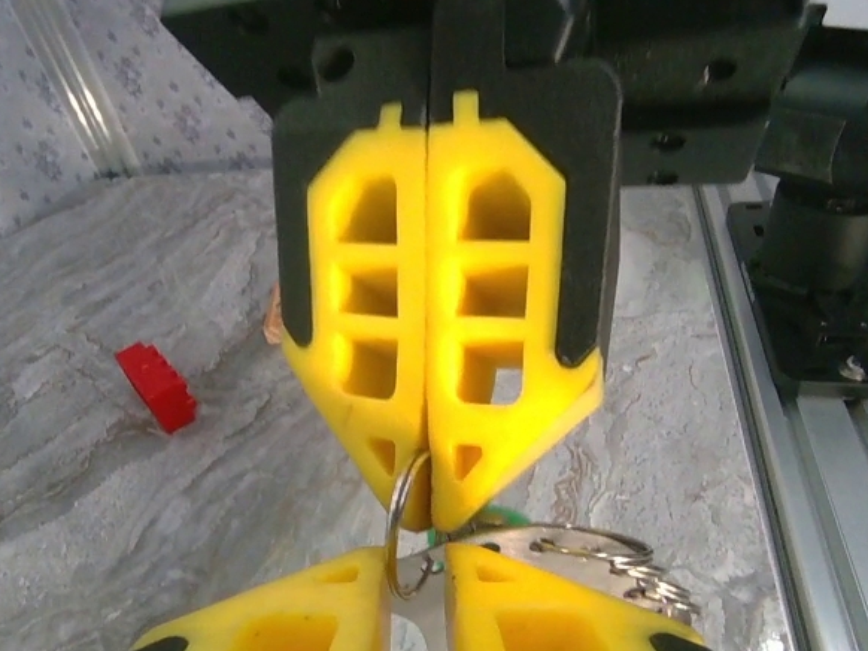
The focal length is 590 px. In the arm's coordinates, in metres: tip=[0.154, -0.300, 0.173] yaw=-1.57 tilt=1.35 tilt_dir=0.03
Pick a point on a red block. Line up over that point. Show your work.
Red block: pixel (157, 382)
Going straight down, the gripper lands: below the image
Error right in the image ≈ -0.176 m
Error up in the image ≈ 0.215 m
Image right, in the arm's axes = (cos(yaw), sin(yaw)) = (cos(-1.57), sin(-1.57)) = (0.001, -1.000)
Image up, in the arm's axes = (-sin(yaw), cos(yaw)) = (1.000, 0.001)
Move = error right × image right + error up × image up = -0.176 × (0.001, -1.000) + 0.215 × (1.000, 0.001) = (0.215, 0.176) m
Goal = tip + move = (0.154, -0.300) + (0.215, 0.176) = (0.369, -0.124) m
Length of the move = √(0.215² + 0.176²) = 0.278 m
Lined up before moving (within 0.02 m)? 0.278 ≥ 0.02, so no
